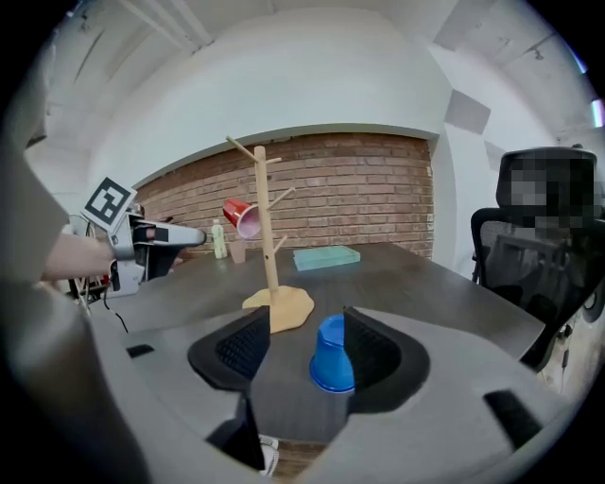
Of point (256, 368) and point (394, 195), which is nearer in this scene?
point (256, 368)

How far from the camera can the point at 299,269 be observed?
0.512m

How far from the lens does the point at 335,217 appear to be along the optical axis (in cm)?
82.3

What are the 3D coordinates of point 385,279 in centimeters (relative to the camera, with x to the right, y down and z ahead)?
(24.5, 12.1, 38.1)

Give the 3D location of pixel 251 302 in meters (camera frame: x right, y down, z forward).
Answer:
(-0.117, 0.148, 0.301)

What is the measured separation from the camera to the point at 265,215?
0.872 feet

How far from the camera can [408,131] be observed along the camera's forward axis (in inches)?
23.59

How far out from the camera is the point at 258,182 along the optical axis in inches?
10.11

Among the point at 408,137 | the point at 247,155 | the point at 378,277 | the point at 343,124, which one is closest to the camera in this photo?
the point at 247,155

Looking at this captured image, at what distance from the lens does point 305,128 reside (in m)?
0.651

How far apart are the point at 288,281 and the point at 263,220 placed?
237mm

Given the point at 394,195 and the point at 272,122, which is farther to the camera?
the point at 394,195

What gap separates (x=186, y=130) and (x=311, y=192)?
99.8cm

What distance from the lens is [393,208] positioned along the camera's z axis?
773 millimetres

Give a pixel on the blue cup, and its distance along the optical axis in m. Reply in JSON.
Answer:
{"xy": [333, 354], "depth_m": 0.117}

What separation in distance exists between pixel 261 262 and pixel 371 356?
2.035 feet

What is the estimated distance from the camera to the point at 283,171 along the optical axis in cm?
81.2

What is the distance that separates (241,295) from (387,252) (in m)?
0.637
